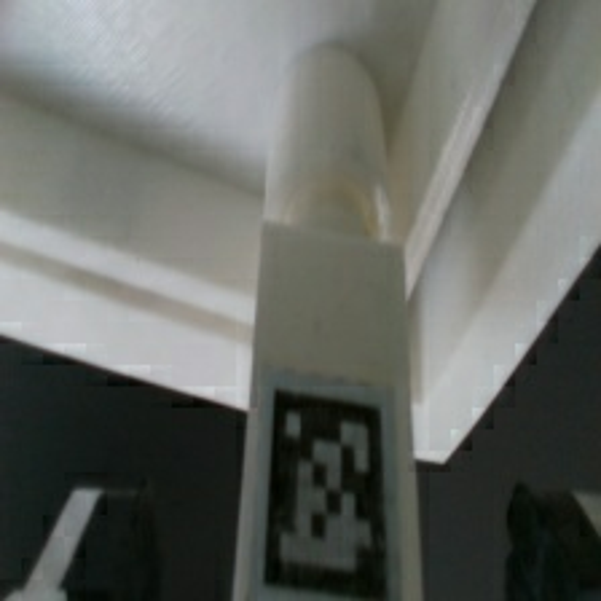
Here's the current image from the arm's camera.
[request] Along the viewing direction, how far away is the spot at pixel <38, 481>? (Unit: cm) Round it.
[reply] Depth: 23 centimetres.
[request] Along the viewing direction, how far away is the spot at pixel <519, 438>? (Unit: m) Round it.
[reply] Approximately 0.20 metres.
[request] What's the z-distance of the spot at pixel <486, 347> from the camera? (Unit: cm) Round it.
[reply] 12 centimetres, roughly.
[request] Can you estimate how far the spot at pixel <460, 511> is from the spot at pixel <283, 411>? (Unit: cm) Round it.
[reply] ~19 centimetres
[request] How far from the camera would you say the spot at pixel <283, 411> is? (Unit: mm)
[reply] The spot at pixel <283, 411> sits about 75 millimetres away.
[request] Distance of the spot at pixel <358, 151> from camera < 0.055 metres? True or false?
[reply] False.
